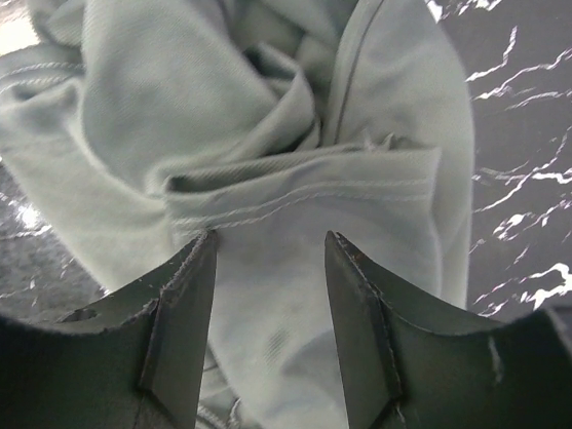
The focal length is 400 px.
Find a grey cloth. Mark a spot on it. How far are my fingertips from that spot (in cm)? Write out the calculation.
Where the fingertips would meet: pixel (269, 241), depth: about 14.9 cm
Grey cloth: pixel (262, 91), depth: about 15.7 cm
Forward = object depth - fingertip depth = 15.7 - 14.9 = 0.8 cm
Right of the fingertips: about -0.3 cm
Down from the fingertips: about -5.7 cm
Total distance = sqrt(forward^2 + right^2 + down^2) = sqrt(0.8^2 + (-0.3)^2 + (-5.7)^2) = 5.8 cm
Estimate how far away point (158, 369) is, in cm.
7.7
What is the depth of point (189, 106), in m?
0.16
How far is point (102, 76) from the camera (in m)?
0.14
